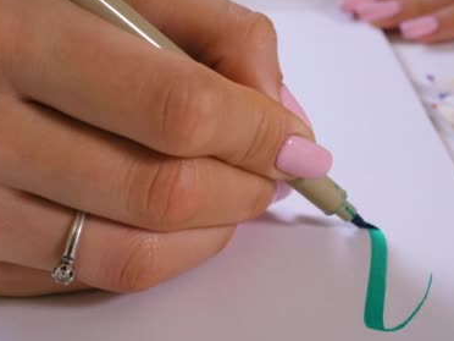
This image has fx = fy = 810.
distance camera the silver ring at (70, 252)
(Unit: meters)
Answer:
0.193 meters
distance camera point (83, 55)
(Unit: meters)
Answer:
0.178 meters
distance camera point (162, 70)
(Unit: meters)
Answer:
0.180 meters
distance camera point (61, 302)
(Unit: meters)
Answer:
0.204 meters
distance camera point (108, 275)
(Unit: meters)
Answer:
0.195 meters
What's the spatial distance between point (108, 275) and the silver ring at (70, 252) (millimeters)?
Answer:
11 millimeters
